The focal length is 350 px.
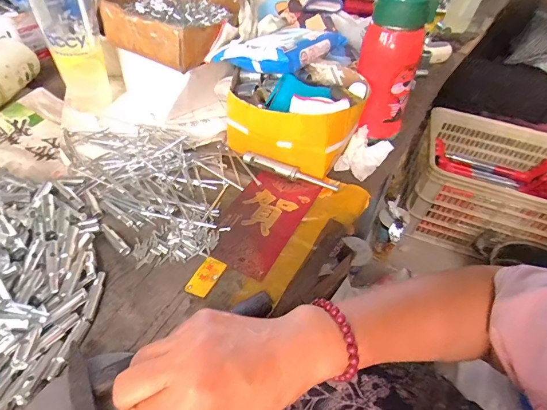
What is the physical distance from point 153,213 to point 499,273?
1.196 feet

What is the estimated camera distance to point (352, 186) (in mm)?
464

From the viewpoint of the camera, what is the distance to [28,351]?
11.22 inches

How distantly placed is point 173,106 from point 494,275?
0.47 metres

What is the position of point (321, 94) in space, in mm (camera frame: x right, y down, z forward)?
(62, -141, 453)

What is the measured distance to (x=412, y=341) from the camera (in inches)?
12.24

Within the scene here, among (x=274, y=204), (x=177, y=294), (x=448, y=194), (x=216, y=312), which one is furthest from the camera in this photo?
(x=448, y=194)

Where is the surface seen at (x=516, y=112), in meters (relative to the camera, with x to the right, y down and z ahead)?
(1.000, -0.381, 1.466)

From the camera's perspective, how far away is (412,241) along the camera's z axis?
1.16 m

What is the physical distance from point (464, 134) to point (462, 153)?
74 millimetres

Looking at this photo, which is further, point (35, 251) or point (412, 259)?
point (412, 259)

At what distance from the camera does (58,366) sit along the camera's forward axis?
0.29 metres

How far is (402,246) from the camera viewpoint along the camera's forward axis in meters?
1.17

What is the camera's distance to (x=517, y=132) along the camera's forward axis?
1.18m

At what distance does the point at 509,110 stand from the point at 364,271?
1.00 meters

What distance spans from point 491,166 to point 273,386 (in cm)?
130.4

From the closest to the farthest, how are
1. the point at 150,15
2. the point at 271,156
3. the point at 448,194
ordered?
the point at 271,156, the point at 150,15, the point at 448,194

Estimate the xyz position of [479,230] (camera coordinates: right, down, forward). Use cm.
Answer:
(62.0, 7.7, 107.2)

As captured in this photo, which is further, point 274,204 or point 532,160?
point 532,160

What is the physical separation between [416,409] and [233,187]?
0.34 m

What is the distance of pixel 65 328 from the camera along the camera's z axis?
0.31 metres

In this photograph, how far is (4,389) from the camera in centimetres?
27.7
